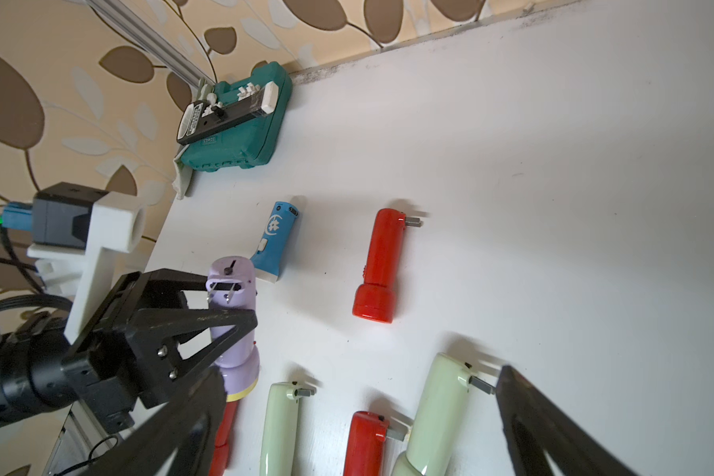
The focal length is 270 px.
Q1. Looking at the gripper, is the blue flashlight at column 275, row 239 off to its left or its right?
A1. Left.

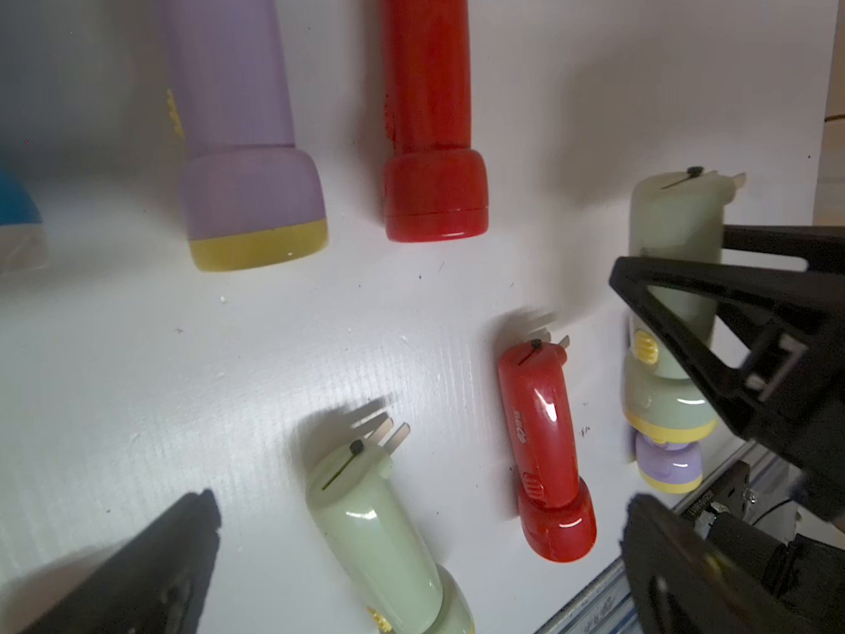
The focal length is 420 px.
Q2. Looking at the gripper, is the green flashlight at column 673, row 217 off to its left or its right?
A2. Right.

